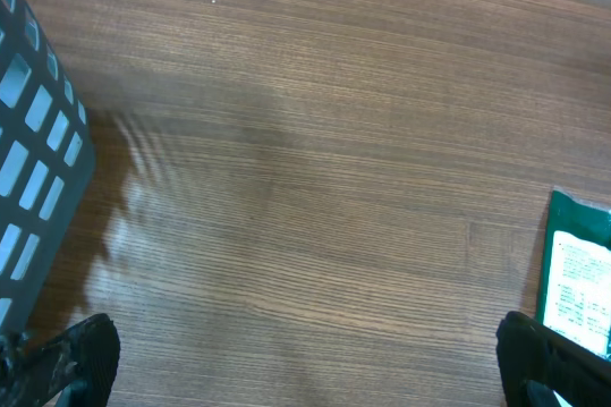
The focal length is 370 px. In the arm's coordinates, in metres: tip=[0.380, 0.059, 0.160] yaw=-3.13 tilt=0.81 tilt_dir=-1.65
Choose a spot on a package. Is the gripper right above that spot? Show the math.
Package: at (605, 289)
Spot straight below the gripper: (284, 336)
Gap right in the image ≈ 0.258 m
Gap up in the image ≈ 0.037 m
Image right, in the arm's axes = (cos(yaw), sin(yaw)) = (cos(-3.13), sin(-3.13)) = (-1.000, -0.012)
Image up, in the arm's axes = (-sin(yaw), cos(yaw)) = (0.012, -1.000)
Move = gap right × image right + gap up × image up = 0.258 × (-1.000, -0.012) + 0.037 × (0.012, -1.000) = (-0.258, -0.040) m
Target = tip + move = (0.380, 0.059) + (-0.258, -0.040) = (0.122, 0.019) m
Distance to move = √((-0.258)² + (-0.040)²) = 0.261 m
Lined up (within 0.02 m)? 0.261 ≥ 0.02, so no
